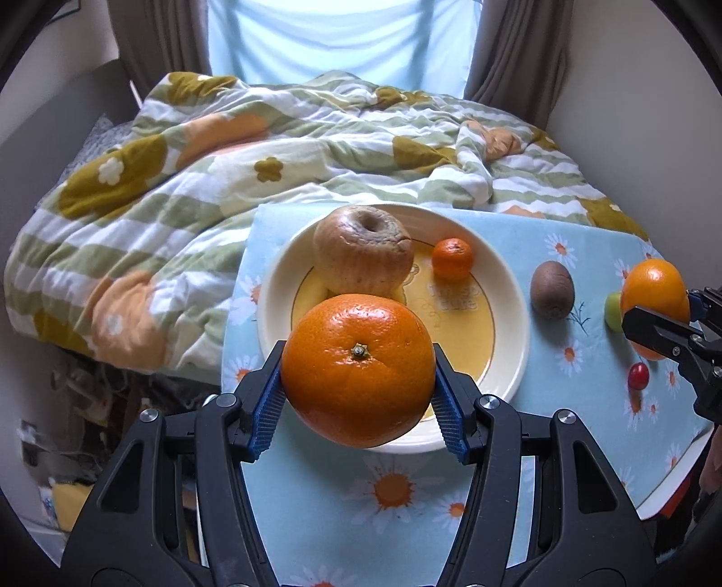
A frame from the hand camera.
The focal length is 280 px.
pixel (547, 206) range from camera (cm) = 57
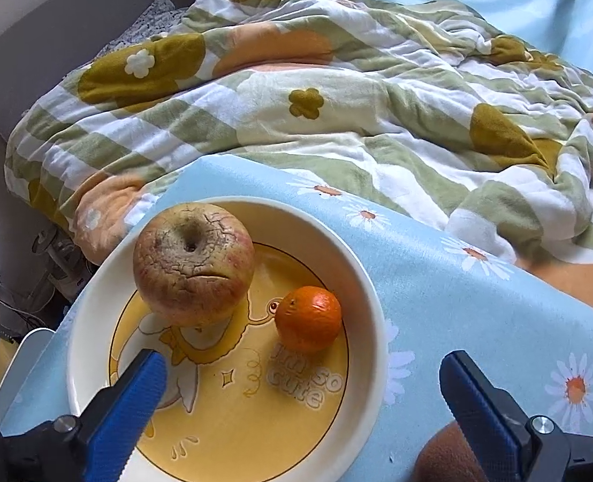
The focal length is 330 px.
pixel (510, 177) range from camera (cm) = 36
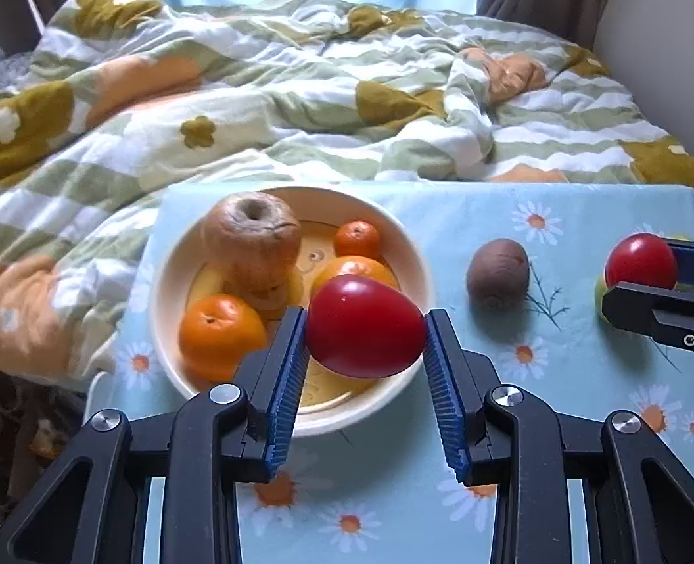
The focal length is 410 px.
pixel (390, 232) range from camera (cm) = 30
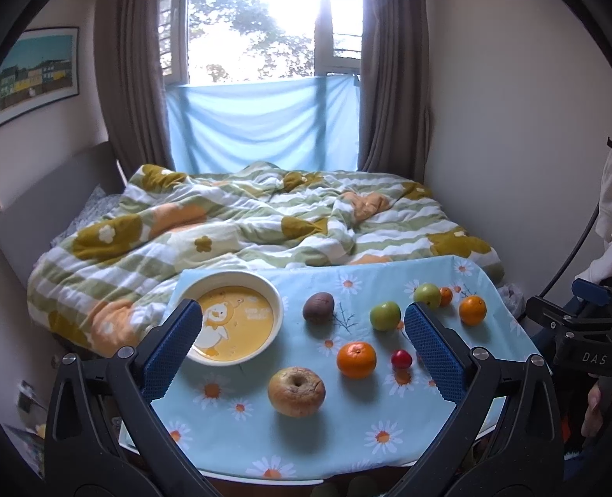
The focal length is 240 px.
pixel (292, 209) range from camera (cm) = 105
